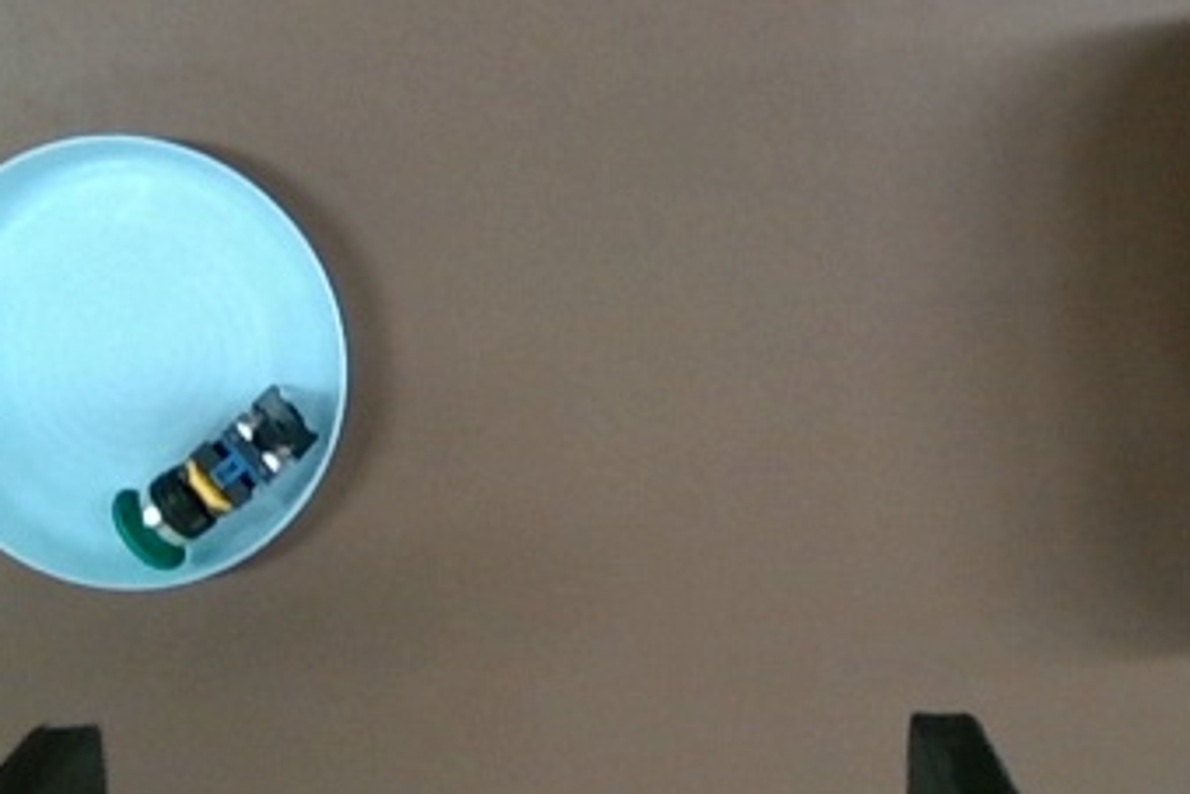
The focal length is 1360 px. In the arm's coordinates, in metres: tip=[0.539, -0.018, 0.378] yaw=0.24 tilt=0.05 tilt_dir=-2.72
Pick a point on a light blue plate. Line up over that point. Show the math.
Light blue plate: at (106, 299)
Going straight down, the gripper lands at: (629, 295)
Offset right in the image ≈ -0.216 m
Offset up in the image ≈ 0.002 m
Image right, in the arm's axes = (cos(yaw), sin(yaw)) = (cos(0.24), sin(0.24)) = (0.971, 0.238)
Image up, in the arm's axes = (-sin(yaw), cos(yaw)) = (-0.238, 0.971)
Move = offset right · image right + offset up · image up = -0.216 · (0.971, 0.238) + 0.002 · (-0.238, 0.971) = (-0.210, -0.049) m
Goal = tip + move = (0.539, -0.018) + (-0.210, -0.049) = (0.329, -0.067) m
Length of the move = √((-0.210)² + (-0.049)²) = 0.216 m
Lined up before the move (within 0.02 m)? 0.216 ≥ 0.02, so no
